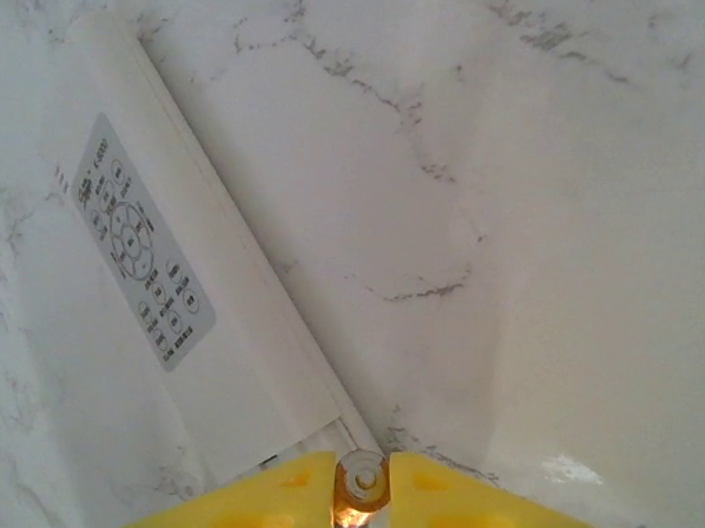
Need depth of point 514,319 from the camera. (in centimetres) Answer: The camera is 9.4 cm from point 514,319.
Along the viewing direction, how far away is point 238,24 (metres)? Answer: Roughly 0.121 m from the viewpoint.
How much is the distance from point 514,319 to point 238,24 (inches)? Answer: 3.4 in
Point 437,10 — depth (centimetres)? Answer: I'd say 9.0 cm.
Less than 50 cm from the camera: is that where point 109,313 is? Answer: Yep.
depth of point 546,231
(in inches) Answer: I'd estimate 3.4 in.
